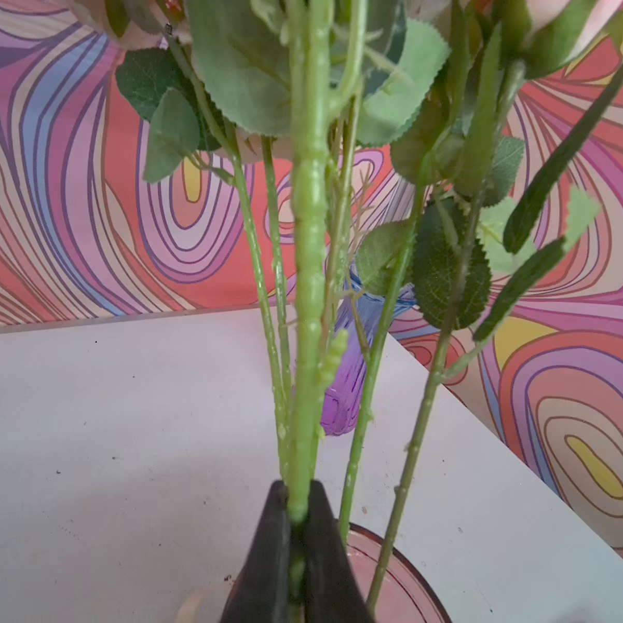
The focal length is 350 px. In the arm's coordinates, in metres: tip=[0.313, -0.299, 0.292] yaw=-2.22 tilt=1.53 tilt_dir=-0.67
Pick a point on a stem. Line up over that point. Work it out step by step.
Stem: at (406, 258)
Spot straight below the gripper: (290, 507)
Offset right in the image ≈ 0.036 m
Offset up in the image ≈ 0.081 m
Image right, in the arm's axes = (cos(yaw), sin(yaw)) = (cos(-2.22), sin(-2.22)) = (-0.605, -0.797)
Image up, in the arm's axes = (-sin(yaw), cos(yaw)) = (0.797, -0.605)
Move = offset right · image right + offset up · image up = 0.036 · (-0.605, -0.797) + 0.081 · (0.797, -0.605) = (0.043, -0.078) m
Target = tip + move = (0.313, -0.299) + (0.043, -0.078) = (0.356, -0.377) m
Distance to move = √(0.043² + (-0.078)²) = 0.089 m
Lined up to begin with (within 0.02 m)? 0.089 ≥ 0.02, so no
